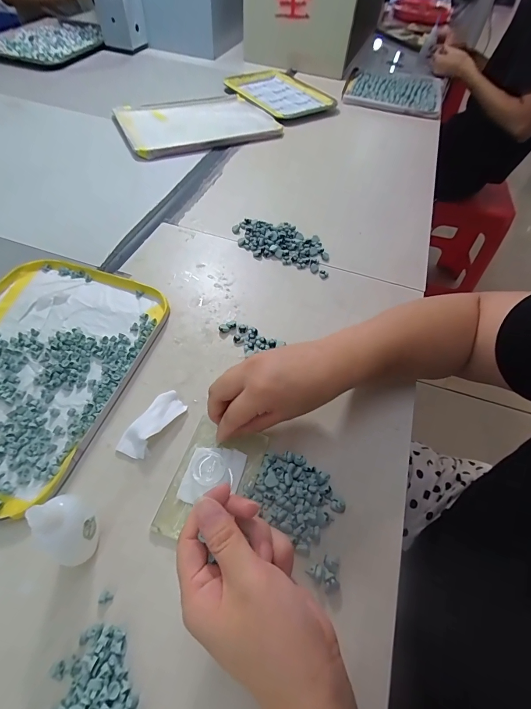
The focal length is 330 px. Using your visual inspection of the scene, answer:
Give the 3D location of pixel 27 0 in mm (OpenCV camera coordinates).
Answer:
(-822, -1221, 1153)

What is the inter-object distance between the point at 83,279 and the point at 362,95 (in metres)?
0.864

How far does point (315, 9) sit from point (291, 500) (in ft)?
3.918

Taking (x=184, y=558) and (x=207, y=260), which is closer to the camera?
(x=184, y=558)

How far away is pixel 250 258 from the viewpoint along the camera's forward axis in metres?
0.480

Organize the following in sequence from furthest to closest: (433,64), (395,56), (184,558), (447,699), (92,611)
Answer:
(395,56)
(433,64)
(447,699)
(92,611)
(184,558)

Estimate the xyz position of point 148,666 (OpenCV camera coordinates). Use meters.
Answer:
(-0.079, 0.211, 0.226)

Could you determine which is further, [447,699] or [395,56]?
[395,56]

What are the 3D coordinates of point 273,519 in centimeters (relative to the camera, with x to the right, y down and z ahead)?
(0.6, 13.6, 27.6)

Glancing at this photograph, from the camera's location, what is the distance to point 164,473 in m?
0.301

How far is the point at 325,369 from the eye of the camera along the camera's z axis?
0.271 meters

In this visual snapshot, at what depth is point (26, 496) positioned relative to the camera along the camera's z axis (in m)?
0.276

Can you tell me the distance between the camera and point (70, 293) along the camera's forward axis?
410 mm

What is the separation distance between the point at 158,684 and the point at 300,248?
47.9 cm

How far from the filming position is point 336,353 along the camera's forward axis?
0.944 ft

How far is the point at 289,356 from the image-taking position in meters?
0.281

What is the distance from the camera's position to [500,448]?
0.504 meters

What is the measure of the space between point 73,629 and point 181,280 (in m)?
0.362

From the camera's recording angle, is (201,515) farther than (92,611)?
No

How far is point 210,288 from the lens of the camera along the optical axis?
440 mm

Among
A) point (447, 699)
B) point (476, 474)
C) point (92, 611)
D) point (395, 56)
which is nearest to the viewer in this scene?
point (92, 611)

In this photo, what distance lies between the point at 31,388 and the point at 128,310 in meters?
0.131

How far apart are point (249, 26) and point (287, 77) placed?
234 mm
